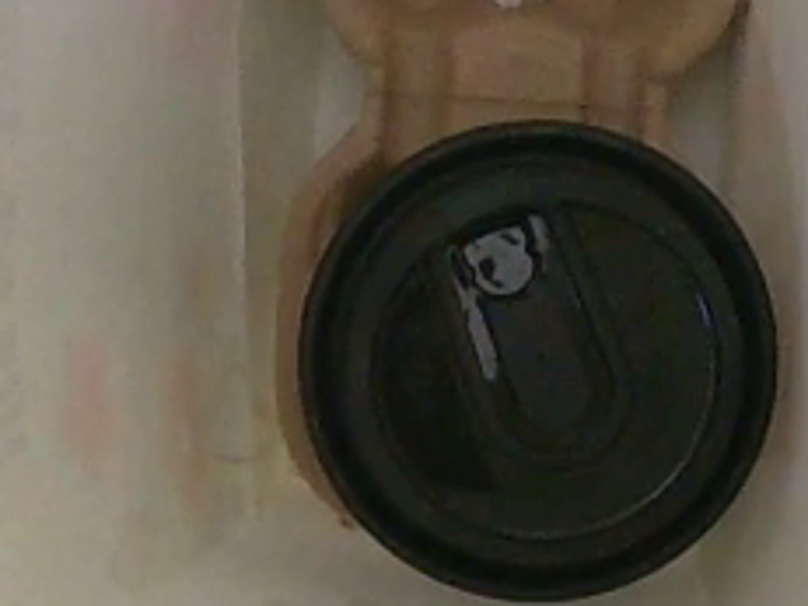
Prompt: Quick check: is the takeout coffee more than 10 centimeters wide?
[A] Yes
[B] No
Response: [B]

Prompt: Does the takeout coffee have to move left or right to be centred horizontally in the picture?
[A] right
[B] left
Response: [B]

